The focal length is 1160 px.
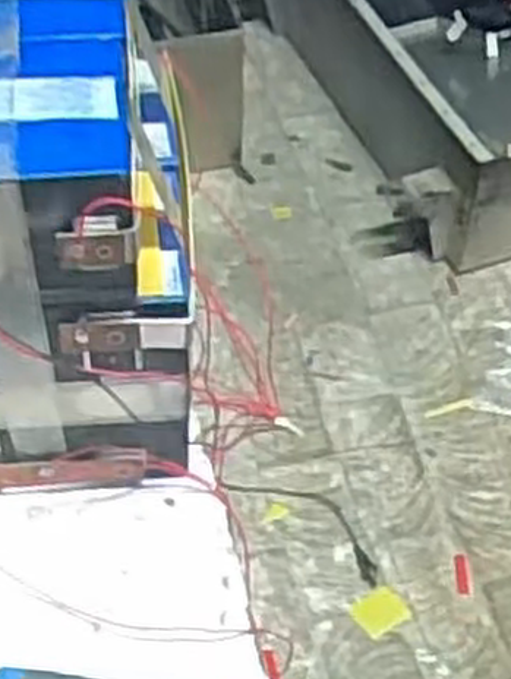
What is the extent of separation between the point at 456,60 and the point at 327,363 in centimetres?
62.2

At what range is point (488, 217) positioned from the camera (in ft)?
5.830

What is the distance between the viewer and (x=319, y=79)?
2229 millimetres

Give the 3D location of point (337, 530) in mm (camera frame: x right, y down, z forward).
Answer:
(108, 253, 1525)

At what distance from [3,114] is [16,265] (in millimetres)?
68

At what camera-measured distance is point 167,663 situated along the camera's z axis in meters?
0.594

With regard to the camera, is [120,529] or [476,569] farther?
[476,569]

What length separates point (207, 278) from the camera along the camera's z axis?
182.8 centimetres

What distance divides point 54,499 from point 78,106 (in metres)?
0.241

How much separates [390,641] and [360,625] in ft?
0.133

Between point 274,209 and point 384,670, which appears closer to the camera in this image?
point 384,670

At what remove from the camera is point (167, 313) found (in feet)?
1.885

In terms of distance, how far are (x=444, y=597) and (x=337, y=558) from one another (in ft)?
0.469

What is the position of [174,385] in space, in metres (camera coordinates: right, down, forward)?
(-0.043, 0.025, 0.613)

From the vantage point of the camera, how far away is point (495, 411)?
163.8 cm

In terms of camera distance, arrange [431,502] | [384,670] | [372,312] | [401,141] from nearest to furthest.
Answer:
[384,670] < [431,502] < [372,312] < [401,141]

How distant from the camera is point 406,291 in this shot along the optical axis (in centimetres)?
180.3

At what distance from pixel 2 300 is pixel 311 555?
1.000 meters

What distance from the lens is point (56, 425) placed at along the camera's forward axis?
63.3 centimetres

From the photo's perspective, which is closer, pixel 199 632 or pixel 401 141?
pixel 199 632

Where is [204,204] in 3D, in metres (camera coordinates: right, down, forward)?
(-0.084, -0.217, 1.903)

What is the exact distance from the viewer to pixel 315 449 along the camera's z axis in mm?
1598

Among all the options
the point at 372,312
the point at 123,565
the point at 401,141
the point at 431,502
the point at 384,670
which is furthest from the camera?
the point at 401,141
